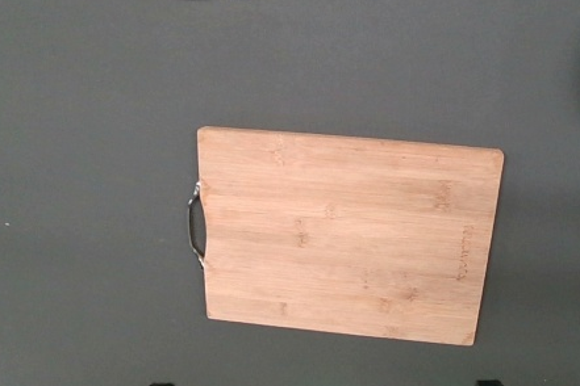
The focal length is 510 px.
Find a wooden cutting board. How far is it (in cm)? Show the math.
Pixel: (339, 235)
Edge pixels: (206, 223), (489, 248)
Span in pixels = √((489 − 206)² + (248 − 223)²) = 284 px
Physical span ≈ 32.4 cm
Distance = focal length × physical span / span in pixels = 510 × 32.4 / 284 = 58.2 cm
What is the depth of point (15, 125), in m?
0.580
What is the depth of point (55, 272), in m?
0.642
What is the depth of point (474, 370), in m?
0.637
